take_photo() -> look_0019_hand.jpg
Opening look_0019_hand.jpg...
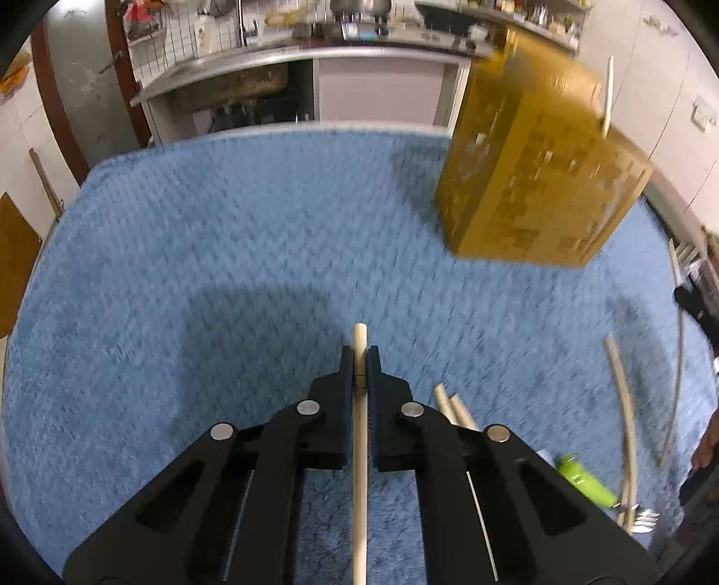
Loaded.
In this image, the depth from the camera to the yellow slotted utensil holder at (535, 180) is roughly 5.3 in.
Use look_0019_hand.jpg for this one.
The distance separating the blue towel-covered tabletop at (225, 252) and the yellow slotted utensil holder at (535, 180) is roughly 8.6 in.
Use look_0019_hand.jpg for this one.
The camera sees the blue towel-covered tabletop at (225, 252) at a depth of 7.5 in.
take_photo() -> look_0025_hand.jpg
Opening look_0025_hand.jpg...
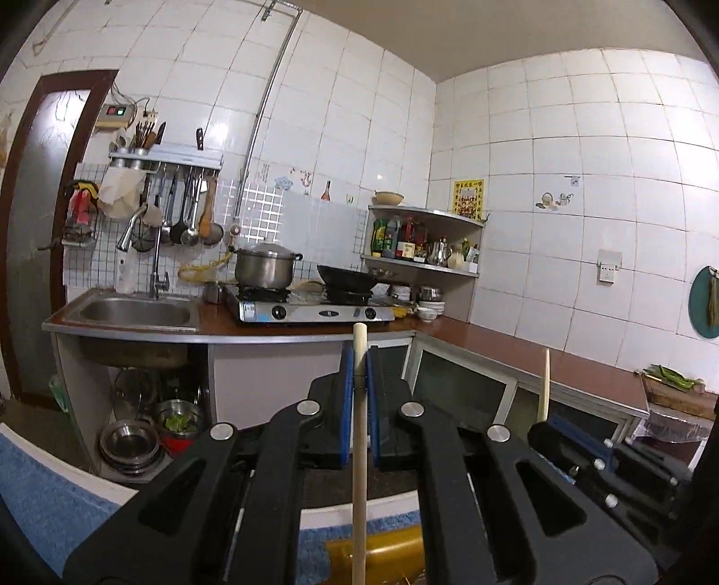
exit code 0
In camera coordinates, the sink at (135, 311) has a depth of 30.8 in.
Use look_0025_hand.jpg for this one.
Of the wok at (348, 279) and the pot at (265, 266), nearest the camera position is the pot.
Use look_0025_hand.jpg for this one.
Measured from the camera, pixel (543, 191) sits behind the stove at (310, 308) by 9.9 in.
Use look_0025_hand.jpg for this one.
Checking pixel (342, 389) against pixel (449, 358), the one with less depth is pixel (342, 389).
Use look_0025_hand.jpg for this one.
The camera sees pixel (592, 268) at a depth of 41.8 in.
